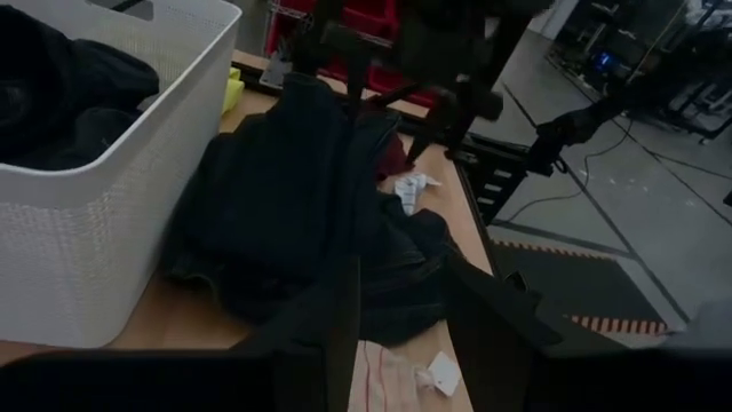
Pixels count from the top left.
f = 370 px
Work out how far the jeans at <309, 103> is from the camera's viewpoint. 0.49 m.
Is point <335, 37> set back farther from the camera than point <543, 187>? No.
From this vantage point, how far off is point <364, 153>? 0.46 m.
